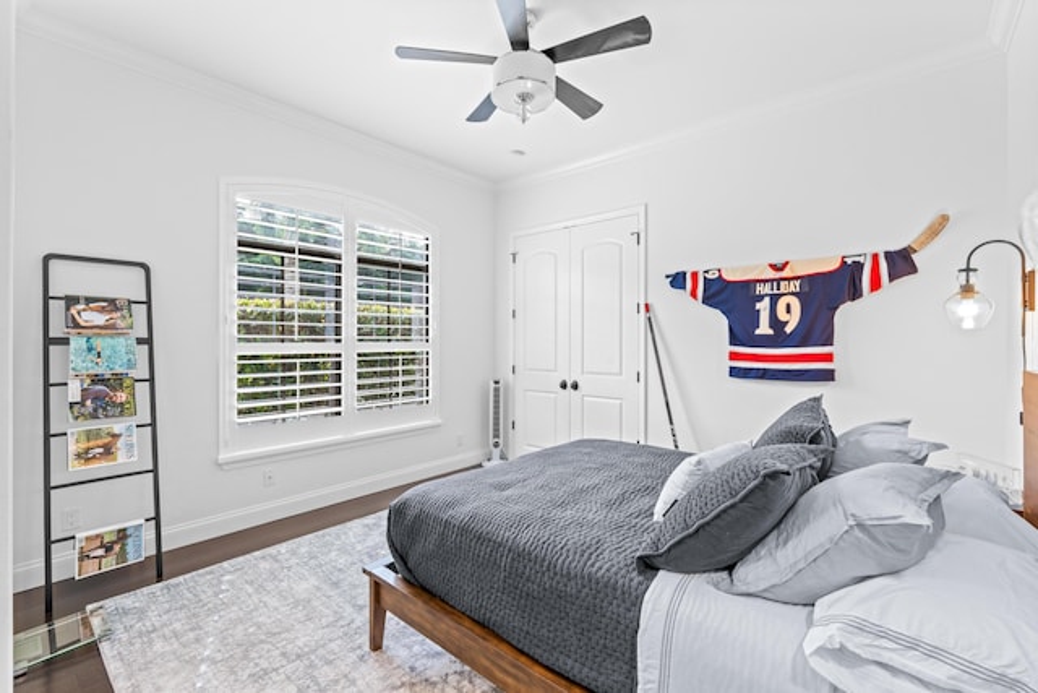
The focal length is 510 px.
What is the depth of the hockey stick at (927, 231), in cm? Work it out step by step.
Opposite edges: (948, 214), (910, 253)
Physical size ~ 30.2 cm
Size in pixels = sqrt((948 - 910)**2 + (253 - 214)**2) = 54 px
Distance = focal length * physical size / size in pixels = 510 * 30.2 / 54 = 285.2 cm
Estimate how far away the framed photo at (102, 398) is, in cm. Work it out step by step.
Opposite edges: (67, 398), (135, 398)
Physical size ~ 34.8 cm
Size in pixels = 135 - 67 = 68 px
Distance = focal length * physical size / size in pixels = 510 * 34.8 / 68 = 261.0 cm
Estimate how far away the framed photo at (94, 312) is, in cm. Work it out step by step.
Opposite edges: (64, 315), (132, 314)
Physical size ~ 34.9 cm
Size in pixels = sqrt((132 - 64)**2 + (315 - 314)**2) = 68 px
Distance = focal length * physical size / size in pixels = 510 * 34.9 / 68 = 261.8 cm
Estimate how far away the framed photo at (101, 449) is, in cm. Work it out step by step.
Opposite edges: (67, 450), (136, 440)
Physical size ~ 35.6 cm
Size in pixels = sqrt((136 - 67)**2 + (450 - 440)**2) = 70 px
Distance = focal length * physical size / size in pixels = 510 * 35.6 / 70 = 259.4 cm
